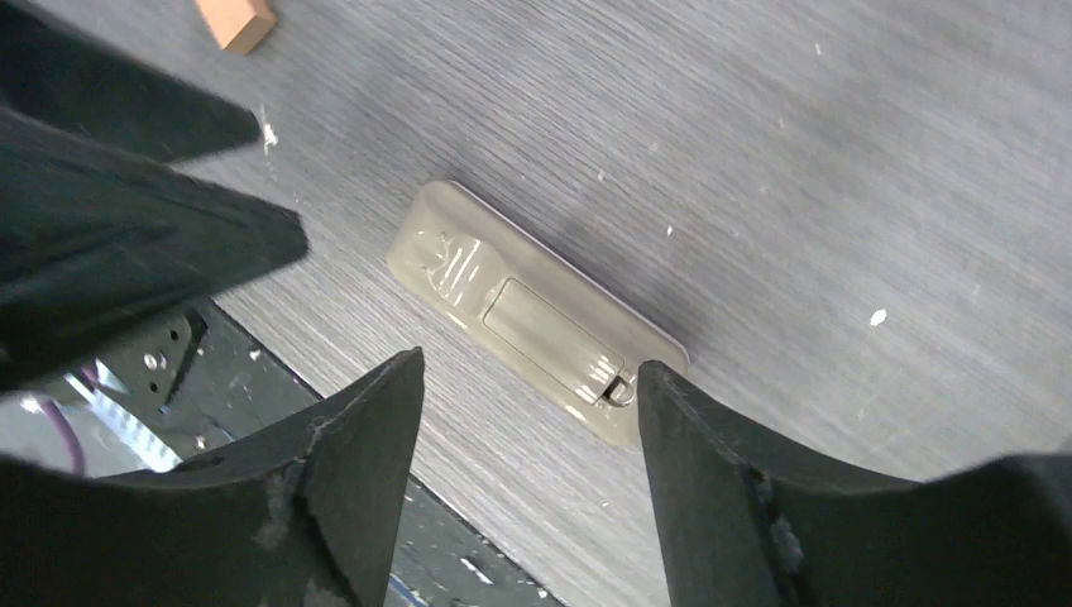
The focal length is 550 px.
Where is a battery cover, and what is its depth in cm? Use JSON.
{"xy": [544, 330], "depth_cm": 21.4}
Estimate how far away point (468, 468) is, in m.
0.267
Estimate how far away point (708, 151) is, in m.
0.203
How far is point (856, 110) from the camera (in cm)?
18.5
